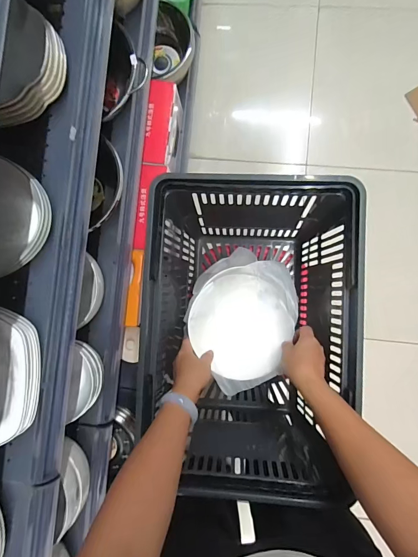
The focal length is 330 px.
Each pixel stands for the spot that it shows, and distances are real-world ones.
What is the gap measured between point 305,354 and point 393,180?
1163 mm

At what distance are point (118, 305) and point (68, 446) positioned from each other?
0.300 meters

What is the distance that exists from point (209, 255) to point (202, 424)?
349 mm

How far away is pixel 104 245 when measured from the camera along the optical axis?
0.765m

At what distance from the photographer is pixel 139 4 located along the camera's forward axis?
76.9cm

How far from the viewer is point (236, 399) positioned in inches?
28.34

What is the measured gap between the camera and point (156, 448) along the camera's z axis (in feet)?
1.286

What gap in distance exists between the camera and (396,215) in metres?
1.410

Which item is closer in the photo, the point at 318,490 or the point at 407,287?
the point at 318,490

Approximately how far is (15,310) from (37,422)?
0.176 meters

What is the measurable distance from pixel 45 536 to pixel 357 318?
585mm

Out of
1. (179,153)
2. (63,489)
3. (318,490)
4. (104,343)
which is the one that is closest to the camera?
(318,490)

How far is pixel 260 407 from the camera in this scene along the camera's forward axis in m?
0.693

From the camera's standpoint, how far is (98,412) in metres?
0.738

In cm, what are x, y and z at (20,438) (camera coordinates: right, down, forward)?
(-29.5, 25.0, 52.2)

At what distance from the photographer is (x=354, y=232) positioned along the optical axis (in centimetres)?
48.9

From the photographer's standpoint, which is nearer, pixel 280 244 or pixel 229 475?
pixel 229 475

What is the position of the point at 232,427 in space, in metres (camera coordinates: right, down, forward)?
(0.044, 0.281, 0.631)

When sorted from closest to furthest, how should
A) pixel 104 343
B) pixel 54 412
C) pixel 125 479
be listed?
pixel 125 479, pixel 54 412, pixel 104 343

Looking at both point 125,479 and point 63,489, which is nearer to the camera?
point 125,479

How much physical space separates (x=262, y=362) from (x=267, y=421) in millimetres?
149

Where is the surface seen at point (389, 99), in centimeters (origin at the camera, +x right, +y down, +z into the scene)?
(85.9, -85.3, 159.1)

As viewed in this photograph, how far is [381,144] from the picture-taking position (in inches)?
68.66
